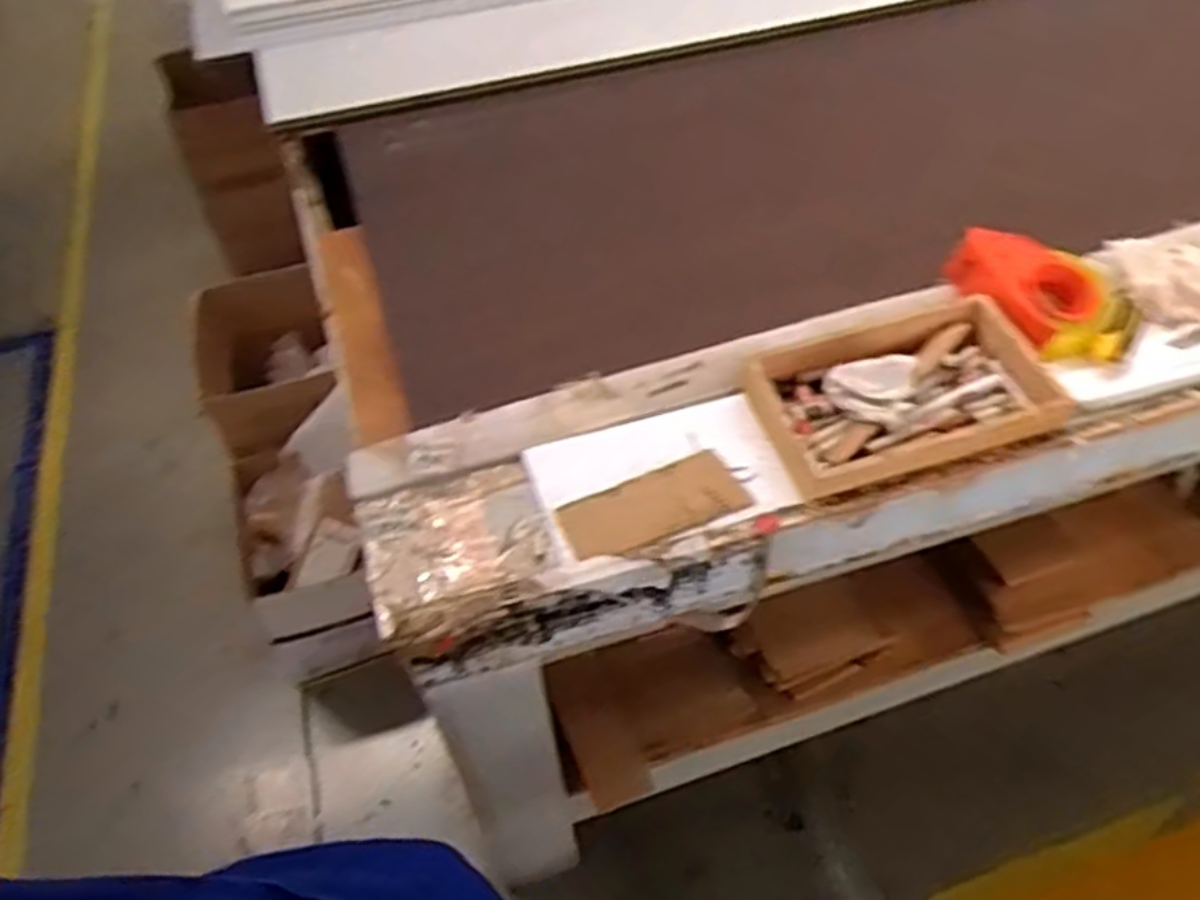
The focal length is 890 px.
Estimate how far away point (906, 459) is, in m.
0.891
